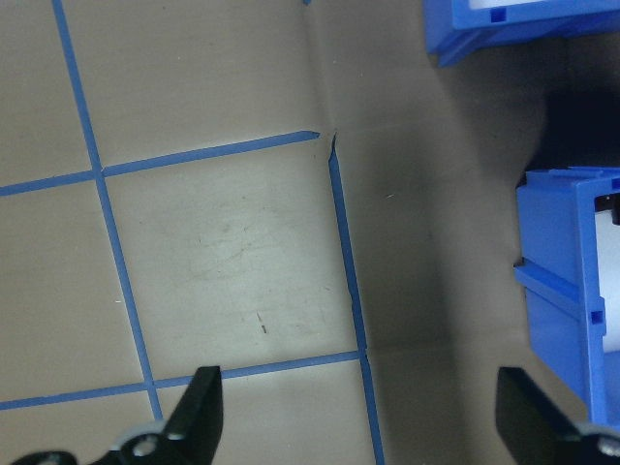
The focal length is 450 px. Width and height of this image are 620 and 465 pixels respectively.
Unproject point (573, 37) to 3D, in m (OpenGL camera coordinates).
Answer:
(0.243, 0.183, -0.418)

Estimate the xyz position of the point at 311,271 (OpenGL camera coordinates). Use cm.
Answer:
(-0.3, -4.0, -46.4)

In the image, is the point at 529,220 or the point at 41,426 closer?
the point at 529,220

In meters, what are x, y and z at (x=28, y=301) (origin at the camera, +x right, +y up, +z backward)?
(-0.307, -0.074, -0.481)

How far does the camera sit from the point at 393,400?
1.588 feet

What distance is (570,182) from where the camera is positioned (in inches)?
13.47

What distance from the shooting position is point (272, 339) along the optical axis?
47.8 centimetres

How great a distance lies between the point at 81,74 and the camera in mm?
441

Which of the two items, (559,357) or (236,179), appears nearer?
(559,357)

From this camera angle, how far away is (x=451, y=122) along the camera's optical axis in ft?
1.43

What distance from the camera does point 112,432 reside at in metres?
0.50

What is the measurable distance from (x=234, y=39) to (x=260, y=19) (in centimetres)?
3.0

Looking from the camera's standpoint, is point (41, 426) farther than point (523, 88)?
Yes

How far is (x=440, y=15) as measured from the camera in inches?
13.73

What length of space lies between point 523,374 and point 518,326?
37.1cm

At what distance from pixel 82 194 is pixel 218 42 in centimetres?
20.7

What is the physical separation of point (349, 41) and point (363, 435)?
16.17 inches

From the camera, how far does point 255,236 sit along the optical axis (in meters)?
0.46

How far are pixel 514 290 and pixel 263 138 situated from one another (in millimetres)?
298

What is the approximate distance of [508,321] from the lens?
46.5 centimetres

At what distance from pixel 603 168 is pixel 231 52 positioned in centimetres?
35.1
